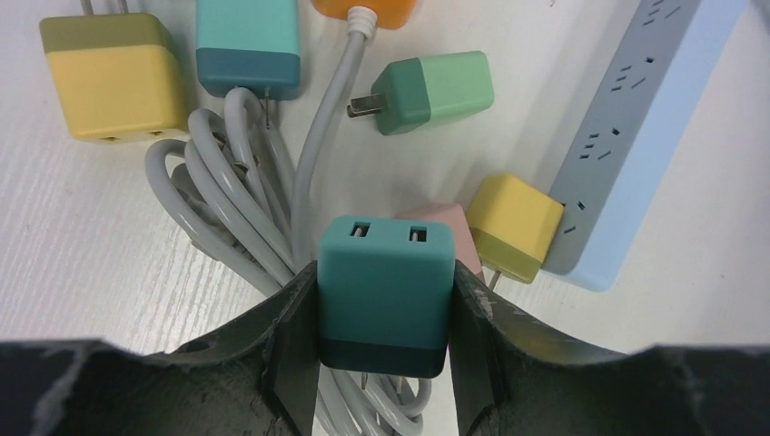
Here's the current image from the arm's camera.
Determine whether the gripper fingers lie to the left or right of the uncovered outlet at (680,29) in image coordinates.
left

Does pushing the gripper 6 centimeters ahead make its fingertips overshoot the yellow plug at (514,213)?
yes

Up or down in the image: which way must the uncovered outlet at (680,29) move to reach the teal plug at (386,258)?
down

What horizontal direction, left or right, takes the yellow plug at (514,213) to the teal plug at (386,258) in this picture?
left

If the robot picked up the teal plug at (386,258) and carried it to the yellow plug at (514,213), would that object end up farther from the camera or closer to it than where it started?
farther

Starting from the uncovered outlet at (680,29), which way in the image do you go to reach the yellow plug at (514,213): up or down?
down

